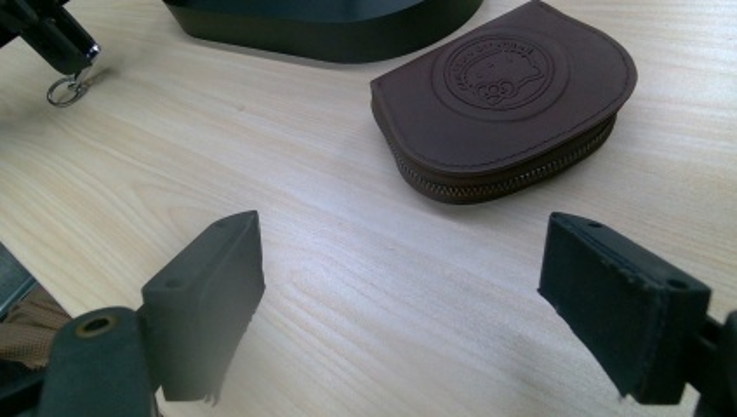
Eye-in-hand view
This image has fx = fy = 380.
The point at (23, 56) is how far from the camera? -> About 0.396 metres from the camera.
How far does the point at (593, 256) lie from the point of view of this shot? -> 0.079 metres.
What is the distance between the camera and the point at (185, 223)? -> 0.205 metres from the camera.
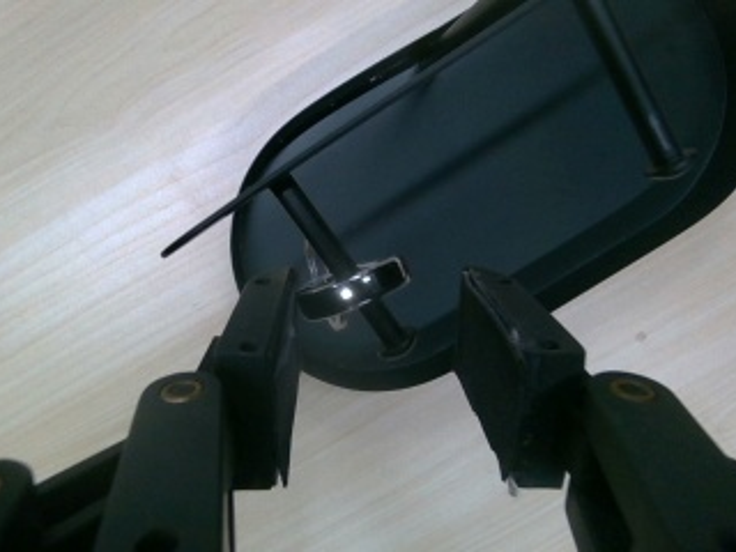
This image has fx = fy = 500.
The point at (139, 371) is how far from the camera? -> About 0.270 metres from the camera.
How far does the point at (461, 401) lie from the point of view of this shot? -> 0.299 metres.
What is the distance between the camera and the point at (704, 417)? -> 0.322 metres from the camera.
